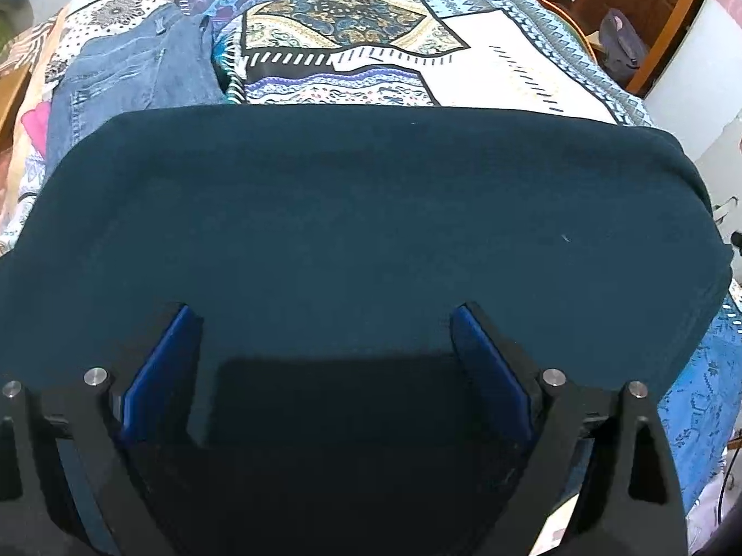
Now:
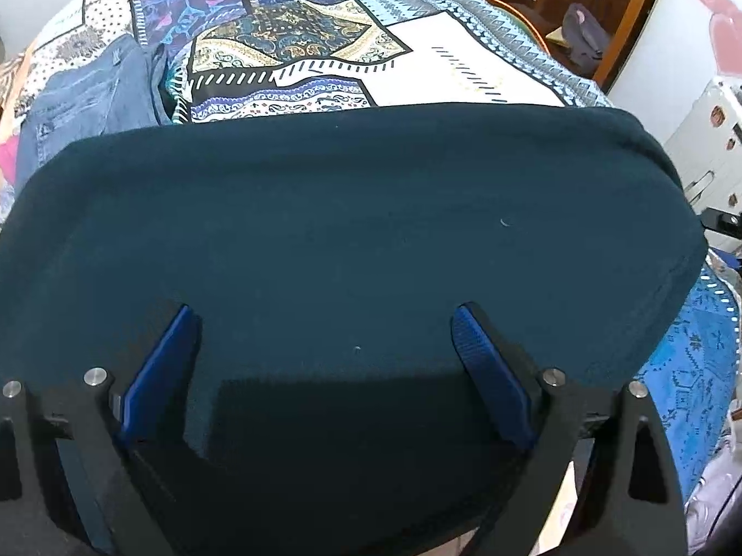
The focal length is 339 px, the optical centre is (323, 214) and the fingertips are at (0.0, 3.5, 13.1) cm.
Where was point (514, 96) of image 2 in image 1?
[570, 107]
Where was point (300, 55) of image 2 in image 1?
[359, 41]
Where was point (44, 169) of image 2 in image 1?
[84, 142]
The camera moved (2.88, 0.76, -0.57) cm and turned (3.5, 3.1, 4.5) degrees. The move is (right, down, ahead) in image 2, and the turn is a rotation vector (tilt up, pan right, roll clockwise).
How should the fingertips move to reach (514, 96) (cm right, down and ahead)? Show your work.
In image 1: (570, 107)
Lens distortion: too large to triangulate
Depth: about 25.8 cm
Right of the camera: about 17.3 cm
Down from the camera: about -10.7 cm
From the fingertips = (right, down, depth) - fingertips = (17.3, -10.7, 25.8) - (0.0, 3.5, 13.1) = (17.3, -14.2, 12.7) cm
Between the fingers? no
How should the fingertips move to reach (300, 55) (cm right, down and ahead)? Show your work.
In image 1: (359, 41)
Lens distortion: too large to triangulate
Depth: about 31.2 cm
Right of the camera: about -2.3 cm
Down from the camera: about -15.9 cm
From the fingertips = (right, down, depth) - fingertips = (-2.3, -15.9, 31.2) - (0.0, 3.5, 13.1) = (-2.3, -19.4, 18.1) cm
Between the fingers? no
